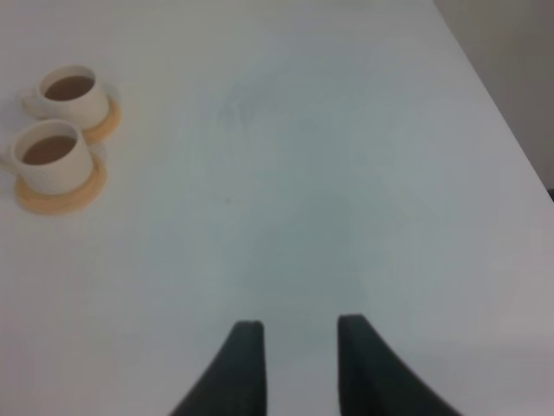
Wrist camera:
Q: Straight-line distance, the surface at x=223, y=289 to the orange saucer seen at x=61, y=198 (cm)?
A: Approx. 16.2 cm
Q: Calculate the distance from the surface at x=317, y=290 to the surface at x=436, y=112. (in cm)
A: Approx. 24.4 cm
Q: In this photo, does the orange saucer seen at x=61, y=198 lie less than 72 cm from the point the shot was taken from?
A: Yes
